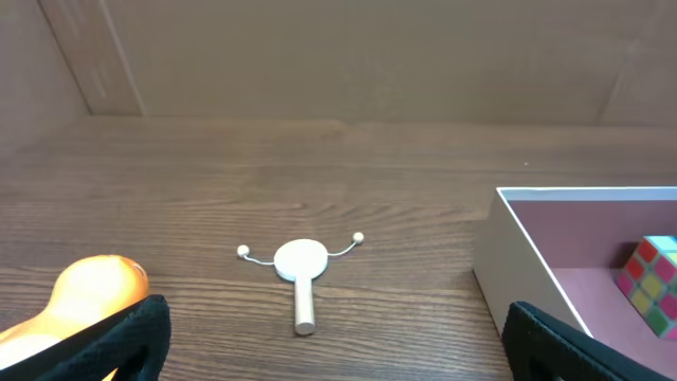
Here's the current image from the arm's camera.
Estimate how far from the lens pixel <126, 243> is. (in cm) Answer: 35.5
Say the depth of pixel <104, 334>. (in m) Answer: 0.070
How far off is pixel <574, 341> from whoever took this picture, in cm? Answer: 7.0
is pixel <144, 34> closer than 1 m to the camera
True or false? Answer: true
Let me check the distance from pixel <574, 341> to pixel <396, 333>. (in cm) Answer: 21.2
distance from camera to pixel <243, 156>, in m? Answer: 0.508
